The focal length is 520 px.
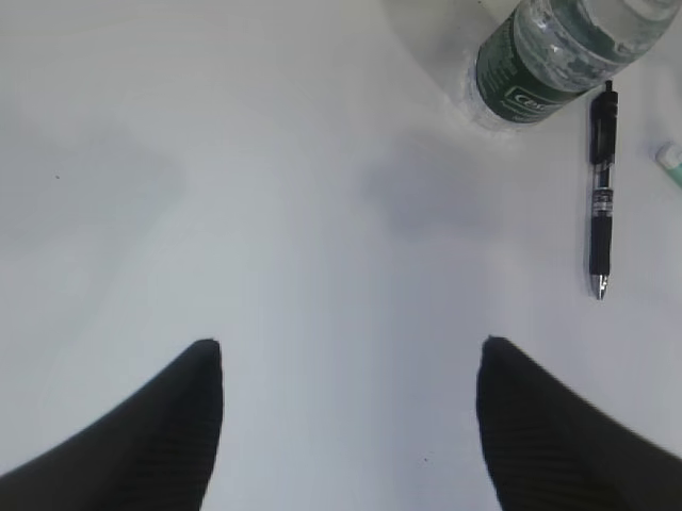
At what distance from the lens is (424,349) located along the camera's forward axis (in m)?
0.33

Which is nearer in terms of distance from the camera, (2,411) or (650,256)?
(2,411)

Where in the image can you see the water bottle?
(571, 53)

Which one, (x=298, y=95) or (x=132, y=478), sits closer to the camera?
(x=132, y=478)

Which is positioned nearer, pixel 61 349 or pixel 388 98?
pixel 61 349

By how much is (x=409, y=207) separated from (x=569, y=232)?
0.357 feet

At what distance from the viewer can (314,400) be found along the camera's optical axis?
1.056ft

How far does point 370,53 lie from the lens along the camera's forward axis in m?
0.34

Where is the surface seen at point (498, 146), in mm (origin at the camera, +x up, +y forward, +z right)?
(61, 349, 104)

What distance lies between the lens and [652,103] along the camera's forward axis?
36.5cm

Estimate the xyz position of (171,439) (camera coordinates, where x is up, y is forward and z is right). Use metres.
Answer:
(-0.034, 0.088, -0.028)

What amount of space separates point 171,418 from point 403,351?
0.26m

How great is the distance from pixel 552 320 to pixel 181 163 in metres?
0.26

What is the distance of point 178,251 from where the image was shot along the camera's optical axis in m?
0.32

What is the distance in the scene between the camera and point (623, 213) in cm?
35.5

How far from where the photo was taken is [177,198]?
323 mm

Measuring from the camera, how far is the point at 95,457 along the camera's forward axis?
74 millimetres

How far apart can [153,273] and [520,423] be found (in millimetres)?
266
